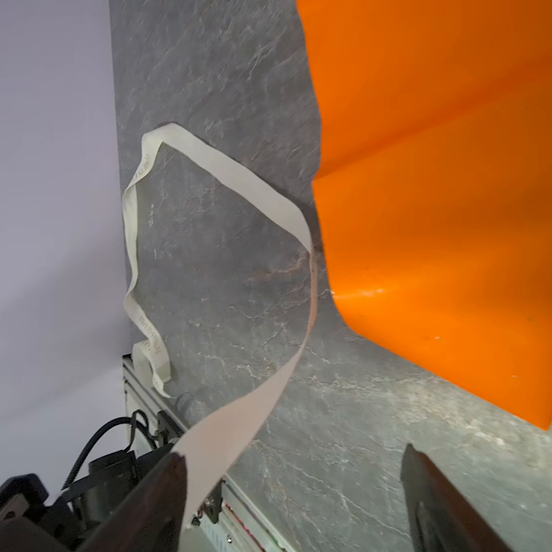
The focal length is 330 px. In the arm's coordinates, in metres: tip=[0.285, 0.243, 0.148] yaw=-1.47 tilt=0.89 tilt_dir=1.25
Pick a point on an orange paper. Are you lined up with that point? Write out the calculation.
Orange paper: at (516, 123)
Spot straight below the gripper: (439, 374)
Error right in the picture ≈ 0.025 m
Error up in the picture ≈ 0.099 m
Picture right, in the arm's axes = (cos(yaw), sin(yaw)) = (cos(-1.47), sin(-1.47)) = (0.101, -0.995)
Picture up, in the arm's axes = (-sin(yaw), cos(yaw)) = (0.995, 0.101)
Move = error right * picture right + error up * picture up = 0.025 * (0.101, -0.995) + 0.099 * (0.995, 0.101) = (0.101, -0.015) m
Target = tip + move = (0.285, 0.243) + (0.101, -0.015) = (0.386, 0.228) m
Distance to move = sqrt(0.101^2 + (-0.015)^2) = 0.102 m
Lined up (within 0.02 m)? 0.102 >= 0.02, so no
